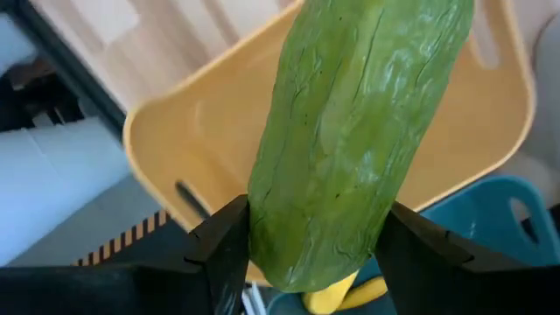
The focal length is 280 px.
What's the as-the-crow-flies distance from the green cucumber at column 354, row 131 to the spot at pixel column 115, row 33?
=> 20.1 centimetres
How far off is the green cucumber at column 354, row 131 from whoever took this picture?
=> 7.2 centimetres
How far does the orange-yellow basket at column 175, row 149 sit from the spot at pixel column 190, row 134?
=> 2.4 centimetres
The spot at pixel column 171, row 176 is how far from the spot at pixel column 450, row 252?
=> 16.3 centimetres
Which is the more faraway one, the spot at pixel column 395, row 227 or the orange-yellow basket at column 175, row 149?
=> The orange-yellow basket at column 175, row 149
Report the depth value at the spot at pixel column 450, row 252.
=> 6.3 centimetres
